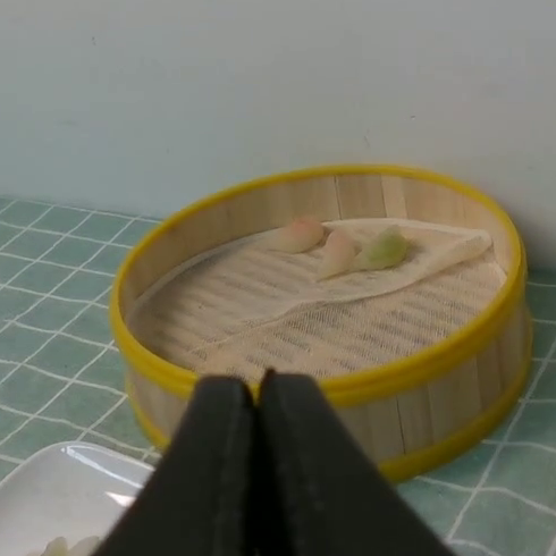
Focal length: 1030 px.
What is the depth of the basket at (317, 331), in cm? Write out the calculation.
Physical size ~ 26.2 cm
Opposite edges: (115, 284), (529, 342)
Size in pixels = sqrt((529 - 115)**2 + (342 - 284)**2) = 418 px
Distance from the camera = focal length * physical size / size in pixels = 1030 * 26.2 / 418 = 64.6 cm
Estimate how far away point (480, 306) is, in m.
0.620
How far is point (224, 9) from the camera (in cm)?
75.2
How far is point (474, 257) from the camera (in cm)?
66.9
